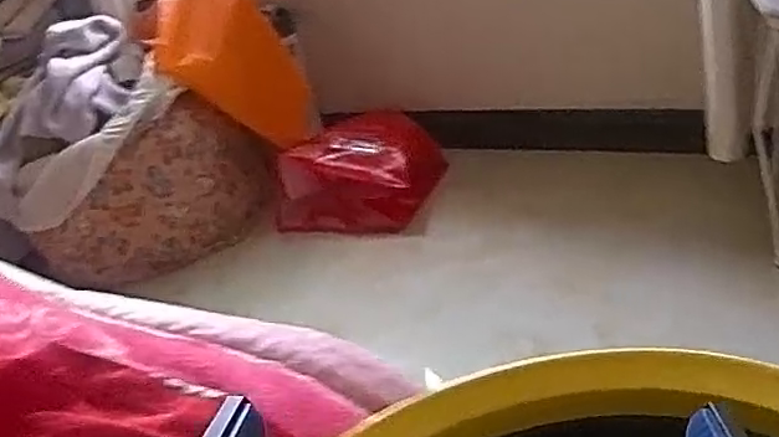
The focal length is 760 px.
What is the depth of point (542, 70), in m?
1.55
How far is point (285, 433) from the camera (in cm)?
33.5
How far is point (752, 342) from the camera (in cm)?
102.1
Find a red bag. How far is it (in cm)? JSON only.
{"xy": [368, 173], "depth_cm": 151.4}
